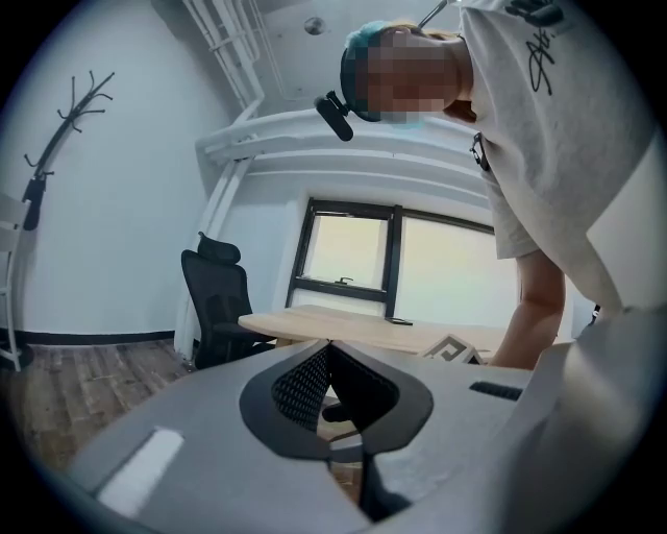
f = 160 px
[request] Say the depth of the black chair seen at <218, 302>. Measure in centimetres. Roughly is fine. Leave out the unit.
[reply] 75
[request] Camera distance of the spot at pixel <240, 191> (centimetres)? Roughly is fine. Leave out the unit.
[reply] 152
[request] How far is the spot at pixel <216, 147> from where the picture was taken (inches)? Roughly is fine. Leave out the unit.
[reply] 48
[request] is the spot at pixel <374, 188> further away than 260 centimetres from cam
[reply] no
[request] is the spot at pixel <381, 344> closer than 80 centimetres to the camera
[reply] yes
